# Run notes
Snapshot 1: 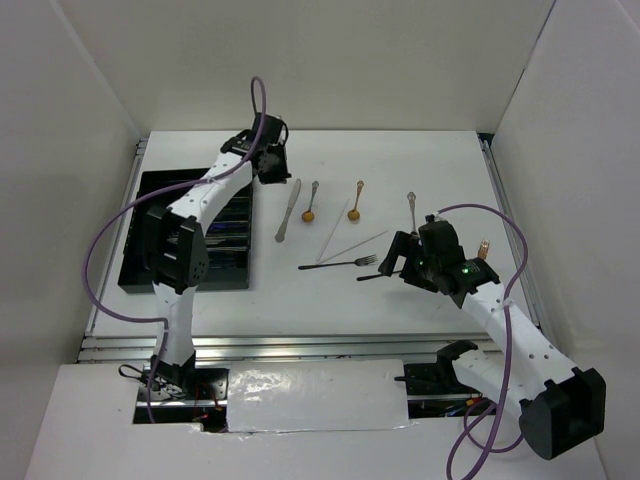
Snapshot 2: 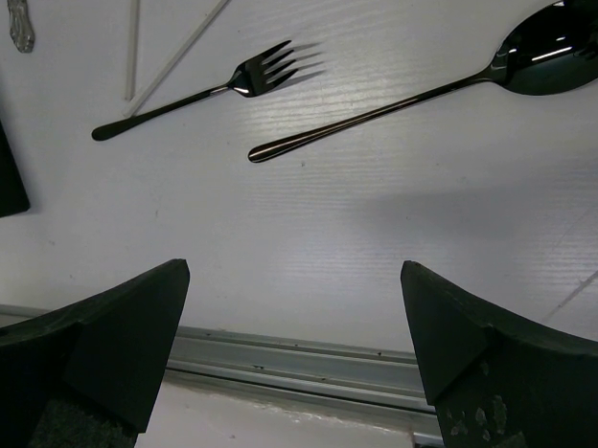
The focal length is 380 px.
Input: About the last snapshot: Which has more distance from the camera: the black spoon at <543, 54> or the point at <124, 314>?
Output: I think the black spoon at <543, 54>.
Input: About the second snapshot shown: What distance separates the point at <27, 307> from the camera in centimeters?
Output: 46.3 centimetres, roughly.
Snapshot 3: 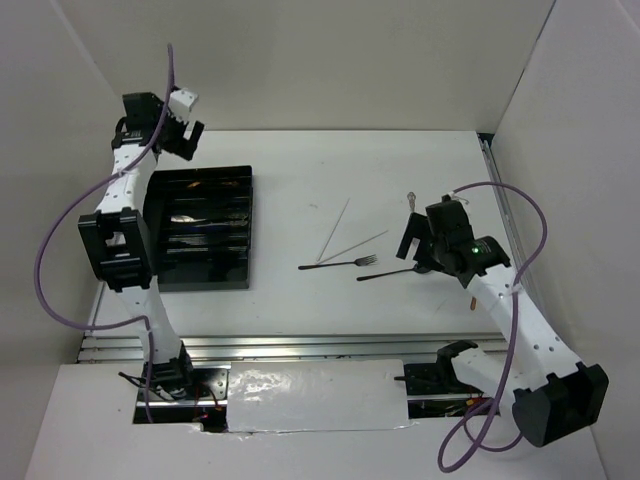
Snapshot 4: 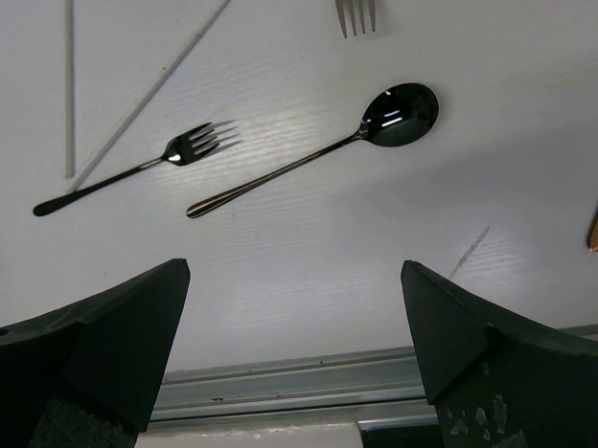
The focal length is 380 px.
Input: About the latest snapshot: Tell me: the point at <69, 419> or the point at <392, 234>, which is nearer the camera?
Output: The point at <69, 419>, it seems.
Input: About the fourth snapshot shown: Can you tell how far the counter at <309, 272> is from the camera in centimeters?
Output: Somewhere near 30.7 centimetres.
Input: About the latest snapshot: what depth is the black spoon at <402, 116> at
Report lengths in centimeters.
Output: The camera is 24.3 centimetres from the black spoon at <402, 116>.
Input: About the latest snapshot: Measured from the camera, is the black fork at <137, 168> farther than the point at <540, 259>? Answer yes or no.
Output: Yes
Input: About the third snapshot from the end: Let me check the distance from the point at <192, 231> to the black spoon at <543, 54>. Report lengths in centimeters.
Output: About 25.9 centimetres, straight-line.
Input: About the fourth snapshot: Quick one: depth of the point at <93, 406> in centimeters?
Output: 8.7 centimetres, roughly.
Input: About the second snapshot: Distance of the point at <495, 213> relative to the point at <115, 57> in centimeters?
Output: Straight line: 29.5 centimetres.
